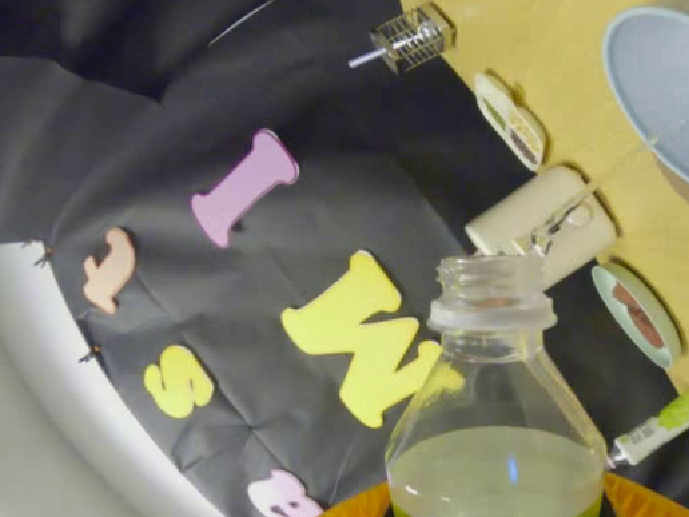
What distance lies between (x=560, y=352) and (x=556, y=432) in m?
0.77

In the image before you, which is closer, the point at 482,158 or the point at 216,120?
the point at 482,158

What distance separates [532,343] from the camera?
0.10m

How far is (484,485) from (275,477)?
119.4cm

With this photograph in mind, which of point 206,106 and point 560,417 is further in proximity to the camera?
point 206,106

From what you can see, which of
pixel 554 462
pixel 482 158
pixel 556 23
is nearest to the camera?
pixel 554 462

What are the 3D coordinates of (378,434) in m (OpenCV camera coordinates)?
(0.057, 0.470, 0.940)

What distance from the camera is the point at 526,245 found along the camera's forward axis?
1.537 ft

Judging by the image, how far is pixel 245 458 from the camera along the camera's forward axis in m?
1.10

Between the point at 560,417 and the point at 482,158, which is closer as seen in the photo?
the point at 560,417

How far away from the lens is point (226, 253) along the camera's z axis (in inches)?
40.09

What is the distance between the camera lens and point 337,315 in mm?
931

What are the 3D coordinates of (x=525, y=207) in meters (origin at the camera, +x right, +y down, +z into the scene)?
(0.206, -0.071, 0.467)

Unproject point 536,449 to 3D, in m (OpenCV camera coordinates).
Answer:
(0.042, 0.052, 0.084)

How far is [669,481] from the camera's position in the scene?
2.100ft

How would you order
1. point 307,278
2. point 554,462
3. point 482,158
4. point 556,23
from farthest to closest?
1. point 307,278
2. point 482,158
3. point 556,23
4. point 554,462

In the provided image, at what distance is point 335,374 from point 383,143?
578 millimetres

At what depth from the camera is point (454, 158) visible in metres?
0.79

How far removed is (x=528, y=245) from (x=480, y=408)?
16.55 inches

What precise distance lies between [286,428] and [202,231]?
593mm

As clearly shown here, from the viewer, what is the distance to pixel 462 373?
0.330 ft

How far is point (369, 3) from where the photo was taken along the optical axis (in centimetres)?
82.3

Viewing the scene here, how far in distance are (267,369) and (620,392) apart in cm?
81.0
